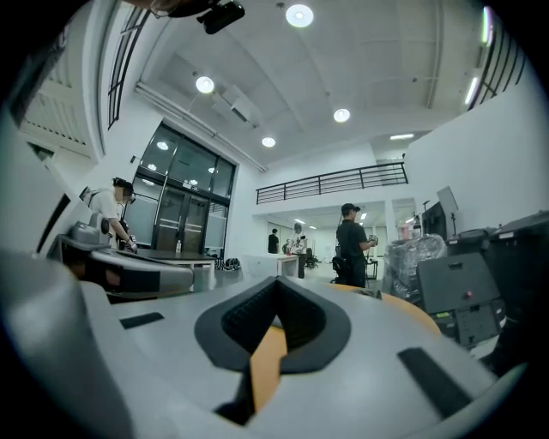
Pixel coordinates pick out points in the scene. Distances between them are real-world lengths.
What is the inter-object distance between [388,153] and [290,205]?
514.4cm

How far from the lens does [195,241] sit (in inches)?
157.45

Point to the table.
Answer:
(403, 308)

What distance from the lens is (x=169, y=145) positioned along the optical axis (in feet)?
10.728

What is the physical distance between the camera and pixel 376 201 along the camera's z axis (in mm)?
3422

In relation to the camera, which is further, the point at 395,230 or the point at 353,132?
the point at 353,132

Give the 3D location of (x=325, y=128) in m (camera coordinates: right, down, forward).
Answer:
(2.082, -3.675, 4.713)

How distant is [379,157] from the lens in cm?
472.2

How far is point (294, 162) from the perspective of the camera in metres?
5.641

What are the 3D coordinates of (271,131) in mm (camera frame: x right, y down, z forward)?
(-223, -3683, 5167)

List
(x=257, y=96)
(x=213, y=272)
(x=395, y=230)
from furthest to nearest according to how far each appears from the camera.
(x=257, y=96) > (x=395, y=230) > (x=213, y=272)

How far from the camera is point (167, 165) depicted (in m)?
3.279

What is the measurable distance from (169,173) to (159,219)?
1491 mm

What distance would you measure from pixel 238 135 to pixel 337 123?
4.254m

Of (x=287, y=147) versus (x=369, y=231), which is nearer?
(x=287, y=147)

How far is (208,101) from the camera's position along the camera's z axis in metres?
3.296

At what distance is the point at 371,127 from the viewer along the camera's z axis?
3.787 meters

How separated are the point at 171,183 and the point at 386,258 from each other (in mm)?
5234
